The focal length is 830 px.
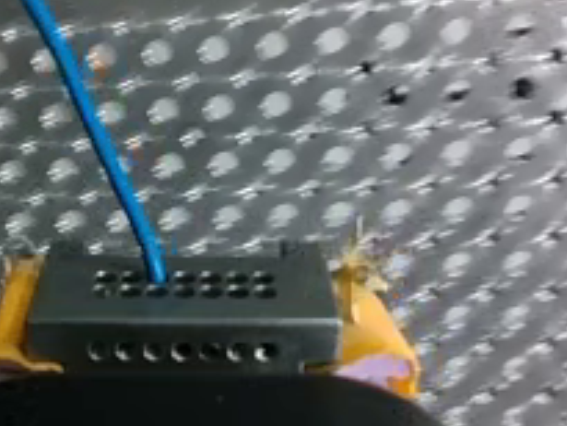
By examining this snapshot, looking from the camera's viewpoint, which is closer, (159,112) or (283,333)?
(283,333)

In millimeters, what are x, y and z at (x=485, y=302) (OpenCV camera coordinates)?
(72, 32, 308)

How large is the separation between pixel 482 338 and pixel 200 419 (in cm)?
24.6

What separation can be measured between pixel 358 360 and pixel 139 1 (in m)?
0.19

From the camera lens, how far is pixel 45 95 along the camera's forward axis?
29.5cm

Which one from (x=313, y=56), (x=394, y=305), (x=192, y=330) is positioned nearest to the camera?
(x=192, y=330)

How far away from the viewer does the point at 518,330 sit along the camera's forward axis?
0.31m

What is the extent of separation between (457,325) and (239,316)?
0.21 m

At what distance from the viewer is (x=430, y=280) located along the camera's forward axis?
30.7cm

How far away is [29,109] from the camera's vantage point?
29.6cm

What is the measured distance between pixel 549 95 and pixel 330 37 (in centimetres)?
7.4

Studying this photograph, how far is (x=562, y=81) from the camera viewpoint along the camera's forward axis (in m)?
0.29

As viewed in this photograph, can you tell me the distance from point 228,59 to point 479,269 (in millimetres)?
116

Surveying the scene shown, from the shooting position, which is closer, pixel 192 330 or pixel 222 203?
pixel 192 330

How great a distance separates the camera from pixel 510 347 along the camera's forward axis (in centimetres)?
31.2

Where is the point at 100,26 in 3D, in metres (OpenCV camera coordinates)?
(-0.064, -0.066, 0.287)

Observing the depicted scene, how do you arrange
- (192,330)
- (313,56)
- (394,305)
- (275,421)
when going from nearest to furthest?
(275,421), (192,330), (313,56), (394,305)

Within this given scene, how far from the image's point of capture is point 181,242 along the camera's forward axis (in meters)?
0.31

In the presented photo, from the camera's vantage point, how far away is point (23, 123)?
0.30 meters

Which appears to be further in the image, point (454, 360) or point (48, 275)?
point (454, 360)

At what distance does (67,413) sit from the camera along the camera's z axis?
0.260 ft

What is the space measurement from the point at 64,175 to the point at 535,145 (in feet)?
0.54

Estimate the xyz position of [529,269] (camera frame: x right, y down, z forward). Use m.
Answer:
(0.085, 0.020, 0.304)
